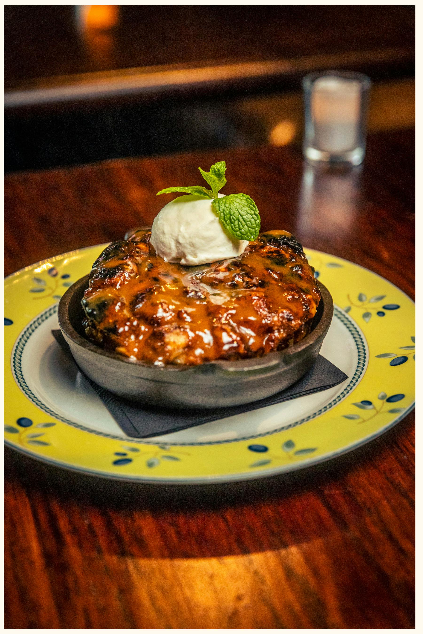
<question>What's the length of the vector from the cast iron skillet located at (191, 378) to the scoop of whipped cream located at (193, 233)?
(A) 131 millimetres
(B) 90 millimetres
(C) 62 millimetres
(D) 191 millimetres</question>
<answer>B</answer>
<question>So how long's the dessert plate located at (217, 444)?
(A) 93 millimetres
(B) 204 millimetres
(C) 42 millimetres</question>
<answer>B</answer>
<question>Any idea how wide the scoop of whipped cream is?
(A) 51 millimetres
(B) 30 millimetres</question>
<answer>A</answer>
